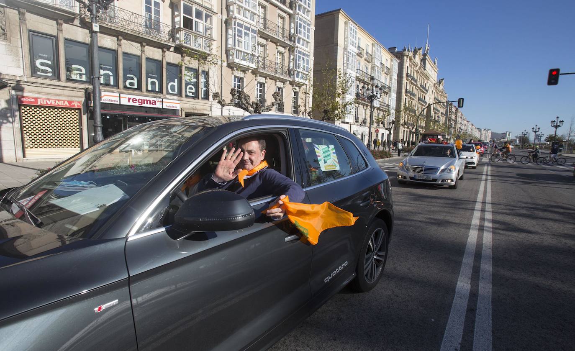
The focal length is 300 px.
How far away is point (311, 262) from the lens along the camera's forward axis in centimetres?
210

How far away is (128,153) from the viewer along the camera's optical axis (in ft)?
6.70

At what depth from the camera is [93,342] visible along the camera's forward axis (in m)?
1.07

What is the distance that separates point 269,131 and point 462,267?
3.18 metres

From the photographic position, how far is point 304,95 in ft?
105

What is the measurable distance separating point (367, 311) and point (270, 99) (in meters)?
27.2

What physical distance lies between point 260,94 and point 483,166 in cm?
1853

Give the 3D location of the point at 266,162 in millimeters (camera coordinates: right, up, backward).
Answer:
(-162, 96, -2318)

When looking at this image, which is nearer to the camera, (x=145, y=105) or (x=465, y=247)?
(x=465, y=247)

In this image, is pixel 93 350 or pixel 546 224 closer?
pixel 93 350

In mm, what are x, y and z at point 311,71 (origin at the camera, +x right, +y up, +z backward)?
(2418, 10657, -30969)

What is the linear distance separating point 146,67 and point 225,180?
2038 cm

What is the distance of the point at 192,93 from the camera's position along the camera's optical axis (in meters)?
22.2

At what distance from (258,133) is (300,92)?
3144 cm

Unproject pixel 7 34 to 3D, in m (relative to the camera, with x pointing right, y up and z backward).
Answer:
(-13.05, 6.57, -14.10)

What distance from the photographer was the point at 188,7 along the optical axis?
67.4 ft

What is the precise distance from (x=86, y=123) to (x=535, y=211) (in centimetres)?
2031

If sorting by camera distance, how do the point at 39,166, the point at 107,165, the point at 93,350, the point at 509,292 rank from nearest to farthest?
the point at 93,350 → the point at 107,165 → the point at 509,292 → the point at 39,166

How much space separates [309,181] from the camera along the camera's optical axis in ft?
7.55

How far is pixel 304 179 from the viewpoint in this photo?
7.45 feet

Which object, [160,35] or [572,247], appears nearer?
[572,247]

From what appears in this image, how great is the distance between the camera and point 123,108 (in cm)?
1802

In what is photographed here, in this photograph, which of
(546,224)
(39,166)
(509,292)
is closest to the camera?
(509,292)
